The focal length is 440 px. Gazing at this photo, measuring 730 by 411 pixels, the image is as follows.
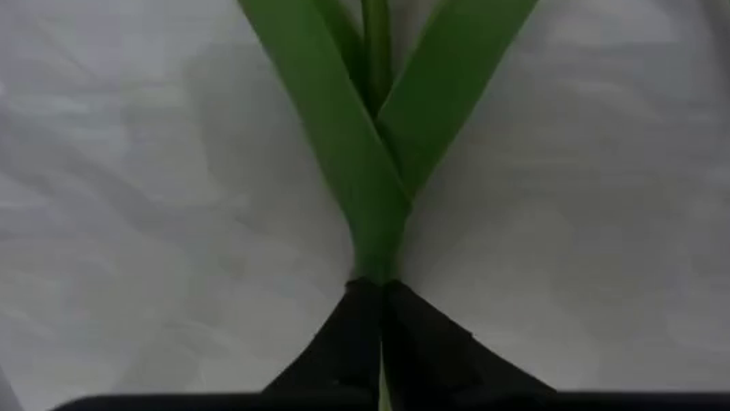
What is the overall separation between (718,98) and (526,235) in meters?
0.040

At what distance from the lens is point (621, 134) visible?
85mm

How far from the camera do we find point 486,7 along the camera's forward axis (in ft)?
0.245

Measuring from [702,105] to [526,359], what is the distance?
68 mm

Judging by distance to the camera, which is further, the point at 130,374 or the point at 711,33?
the point at 130,374

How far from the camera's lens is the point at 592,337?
10.8 cm

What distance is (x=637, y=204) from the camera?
0.299 ft

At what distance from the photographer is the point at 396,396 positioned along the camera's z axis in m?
0.086

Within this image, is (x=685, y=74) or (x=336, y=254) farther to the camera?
(x=336, y=254)

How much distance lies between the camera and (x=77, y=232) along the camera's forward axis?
0.105 m

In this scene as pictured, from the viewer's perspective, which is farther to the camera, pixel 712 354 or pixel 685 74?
pixel 712 354

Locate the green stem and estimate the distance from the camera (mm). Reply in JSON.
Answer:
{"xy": [373, 230], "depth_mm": 96}

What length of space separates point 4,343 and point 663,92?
18.2 centimetres

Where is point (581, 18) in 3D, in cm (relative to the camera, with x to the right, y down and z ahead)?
(3.4, -2.9, 7.2)

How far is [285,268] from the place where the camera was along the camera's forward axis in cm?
10.6

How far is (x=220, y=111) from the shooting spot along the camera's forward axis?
9.0 centimetres

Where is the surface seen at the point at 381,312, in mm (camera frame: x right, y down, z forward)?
(3, 21, 87)
